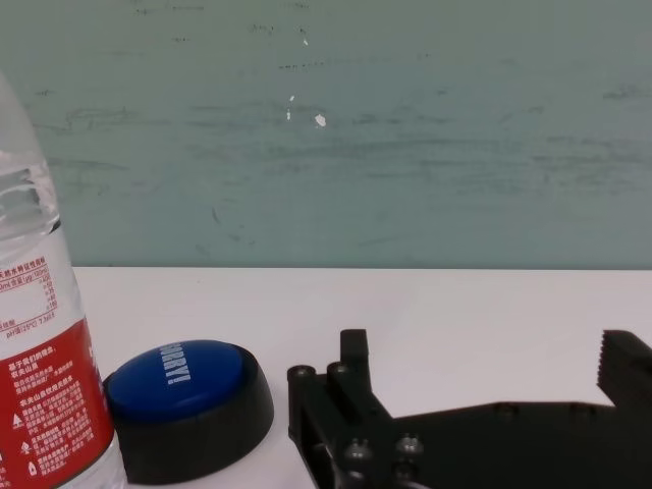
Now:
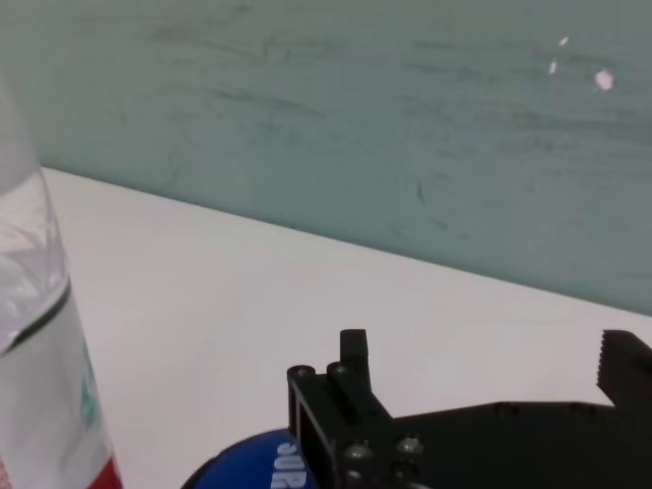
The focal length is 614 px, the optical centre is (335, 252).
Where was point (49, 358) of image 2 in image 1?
[56, 241]
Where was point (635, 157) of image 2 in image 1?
[348, 167]
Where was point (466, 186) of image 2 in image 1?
[247, 205]
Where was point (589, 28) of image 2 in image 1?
[305, 89]
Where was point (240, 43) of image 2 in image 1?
[45, 119]
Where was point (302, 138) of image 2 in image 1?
[110, 189]
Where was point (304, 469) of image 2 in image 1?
[177, 349]
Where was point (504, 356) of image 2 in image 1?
[292, 305]
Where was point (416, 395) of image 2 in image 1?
[237, 336]
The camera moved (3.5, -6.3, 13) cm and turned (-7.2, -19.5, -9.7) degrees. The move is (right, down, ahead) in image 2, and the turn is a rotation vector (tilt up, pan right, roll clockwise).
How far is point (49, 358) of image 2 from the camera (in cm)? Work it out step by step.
In image 1: (56, 241)
Lens distortion: small
Corrected for the turn = (56, 241) rotated by (7.2, 19.5, 9.7) degrees = (291, 140)
Shift in x = 291 - 49 = 242 px
Pixels from centre = 291 - 335 = -44 px
Depth = (focal length * move right - pixels from centre * move ahead) / shift = (614 * 3.5 - (-44) * 13) / 242 = (2149 - (-572)) / 242 = 2721 / 242 = 11.2 cm
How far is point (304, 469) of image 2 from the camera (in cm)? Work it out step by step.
In image 1: (177, 349)
Lens distortion: small
Corrected for the turn = (177, 349) rotated by (7.2, 19.5, 9.7) degrees = (382, 260)
Shift in y = 260 - 469 = -209 px
Pixels from centre = 260 - 252 = 8 px
Depth = (focal length * move down - pixels from centre * move ahead) / shift = (614 * (-6.3) - 8 * 13) / (-209) = (-3868.2 - 104) / (-209) = -3972.2 / (-209) = 19.0 cm
